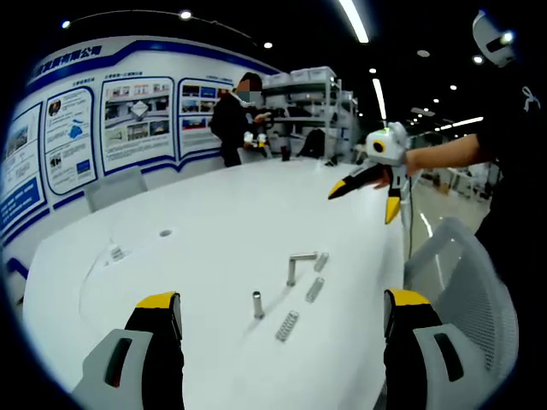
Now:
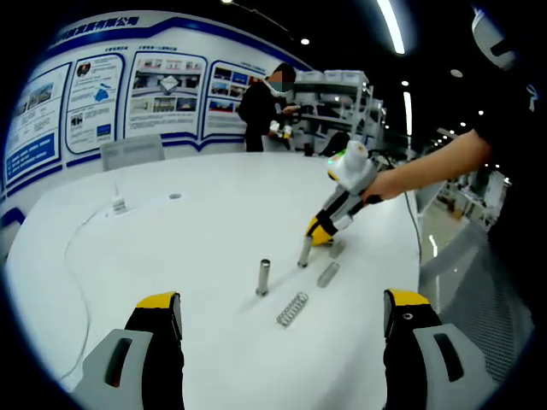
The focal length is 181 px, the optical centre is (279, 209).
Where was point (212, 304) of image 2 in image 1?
[220, 333]
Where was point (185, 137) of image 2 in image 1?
[164, 160]
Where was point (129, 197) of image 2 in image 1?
[123, 242]
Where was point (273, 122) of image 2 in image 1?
[247, 133]
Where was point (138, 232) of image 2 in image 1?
[141, 277]
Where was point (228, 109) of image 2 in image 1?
[201, 125]
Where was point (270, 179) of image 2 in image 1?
[251, 197]
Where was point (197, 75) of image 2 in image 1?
[166, 96]
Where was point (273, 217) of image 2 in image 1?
[259, 240]
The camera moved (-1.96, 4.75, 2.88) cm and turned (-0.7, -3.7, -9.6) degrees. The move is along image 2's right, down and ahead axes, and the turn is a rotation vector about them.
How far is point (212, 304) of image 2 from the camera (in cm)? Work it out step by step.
Match in image 1: (220, 333)
Lens distortion: too large to triangulate
Depth by eye ~ 19.6 cm
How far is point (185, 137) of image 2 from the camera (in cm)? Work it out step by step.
Match in image 1: (164, 160)
Lens distortion: too large to triangulate
Depth by eye ~ 189.7 cm
